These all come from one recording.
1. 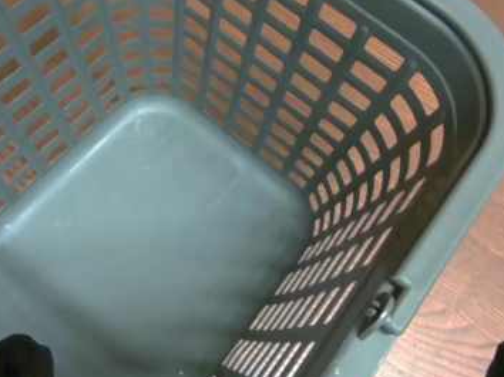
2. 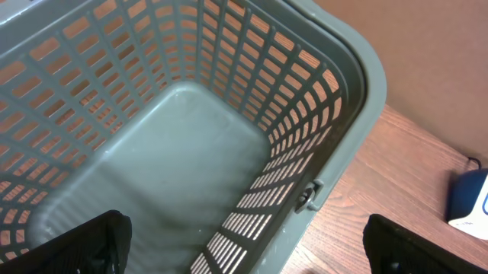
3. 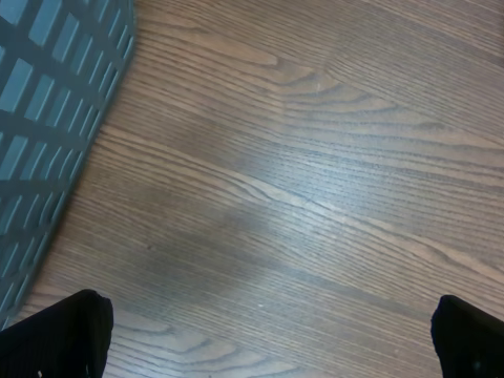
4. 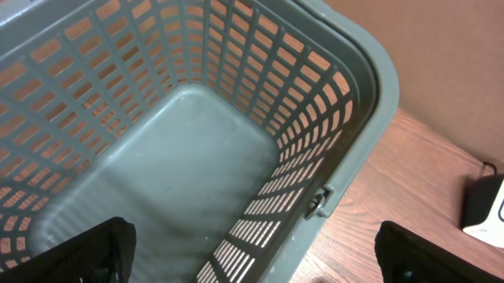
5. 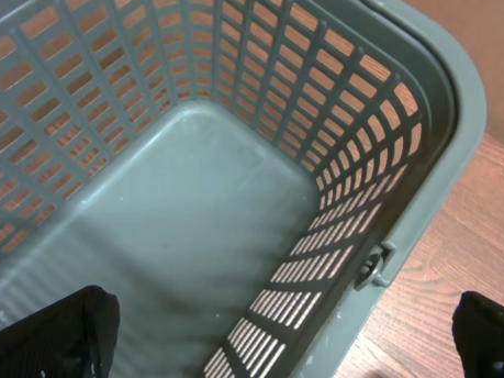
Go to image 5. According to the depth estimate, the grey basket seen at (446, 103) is 223 mm from the camera.
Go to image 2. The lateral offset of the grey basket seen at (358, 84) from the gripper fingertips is 103 mm to the right.
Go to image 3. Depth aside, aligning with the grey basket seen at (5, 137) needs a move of 135 mm to the left and 20 mm up.
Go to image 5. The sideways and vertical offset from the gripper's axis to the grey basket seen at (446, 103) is 103 mm to the right and 18 mm up.
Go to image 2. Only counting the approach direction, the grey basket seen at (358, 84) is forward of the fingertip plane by 151 mm.
